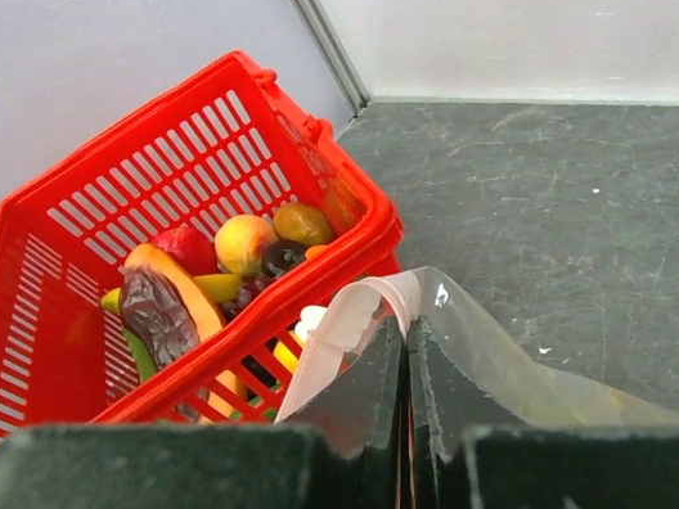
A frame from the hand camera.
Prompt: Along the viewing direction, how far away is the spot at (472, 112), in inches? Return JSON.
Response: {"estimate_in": 30.8}

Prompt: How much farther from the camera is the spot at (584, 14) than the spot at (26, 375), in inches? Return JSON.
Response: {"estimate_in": 5.8}

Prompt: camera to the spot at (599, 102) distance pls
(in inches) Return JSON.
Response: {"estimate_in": 26.0}

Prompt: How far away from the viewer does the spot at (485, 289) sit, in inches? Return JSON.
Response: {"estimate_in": 21.6}

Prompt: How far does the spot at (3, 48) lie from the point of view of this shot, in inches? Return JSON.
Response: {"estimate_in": 26.9}

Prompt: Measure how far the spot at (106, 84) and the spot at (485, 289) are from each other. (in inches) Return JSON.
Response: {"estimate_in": 21.7}

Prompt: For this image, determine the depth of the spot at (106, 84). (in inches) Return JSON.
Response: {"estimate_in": 29.8}

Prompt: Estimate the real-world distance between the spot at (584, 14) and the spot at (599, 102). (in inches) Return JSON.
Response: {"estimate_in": 4.2}

